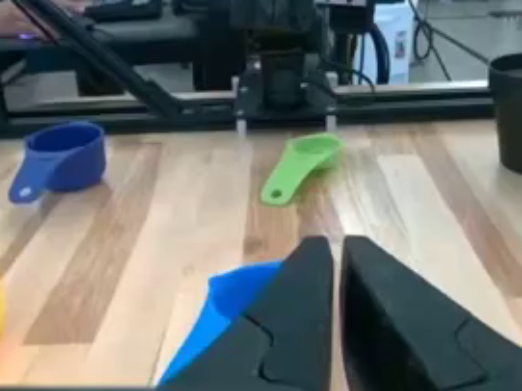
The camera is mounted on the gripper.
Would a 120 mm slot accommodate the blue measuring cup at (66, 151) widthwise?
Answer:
yes
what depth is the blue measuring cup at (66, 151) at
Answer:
599 mm
